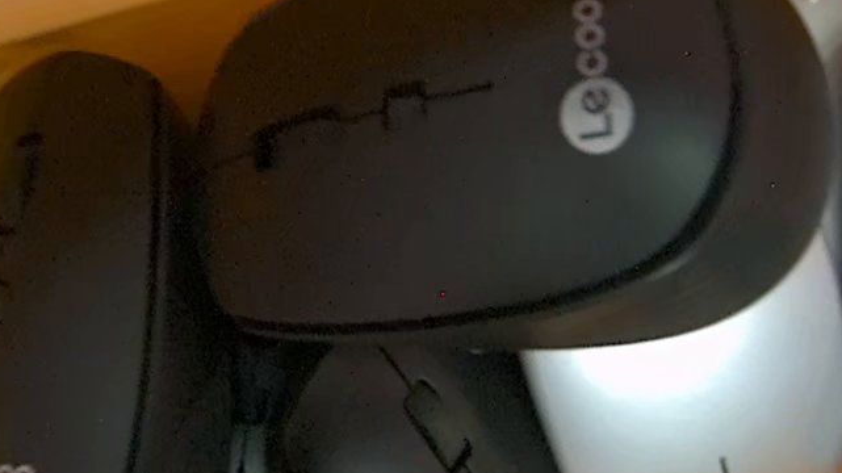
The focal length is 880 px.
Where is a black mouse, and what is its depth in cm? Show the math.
Pixel: (522, 132)
Edges: (201, 141), (828, 122)
Apparent span = √((828 - 201)² + (141 - 122)²) = 627 px
True span ≈ 9.4 cm
Depth = focal length · true span / apparent span = 880 · 9.4 / 627 = 13.2 cm
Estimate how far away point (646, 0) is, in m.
0.123
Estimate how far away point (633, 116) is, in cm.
12.1
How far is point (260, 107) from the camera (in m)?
0.140
